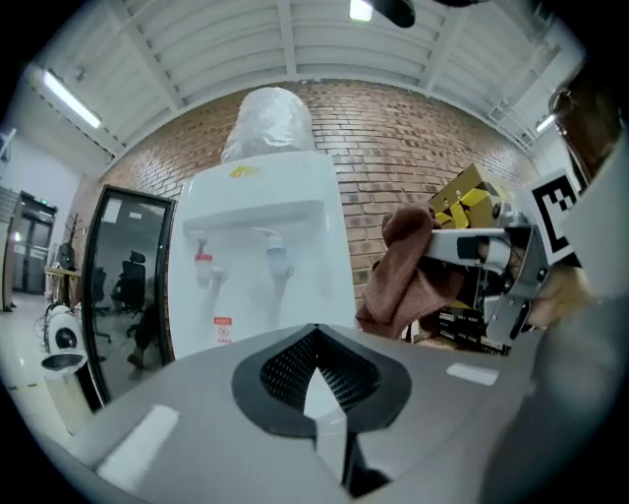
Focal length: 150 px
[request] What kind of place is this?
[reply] It is an indoor space that looks like an office or workshop, with a white beamed ceiling.
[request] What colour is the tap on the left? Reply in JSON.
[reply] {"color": "red"}
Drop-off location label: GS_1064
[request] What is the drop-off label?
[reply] The drop-off label is GS_1064.
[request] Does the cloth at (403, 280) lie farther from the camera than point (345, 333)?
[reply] yes
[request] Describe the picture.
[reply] A fisheye view shows a white water dispenser against a brick wall, with a gripper in front and a second gripper on the right holding a brown cloth.
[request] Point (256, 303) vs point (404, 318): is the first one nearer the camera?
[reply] no
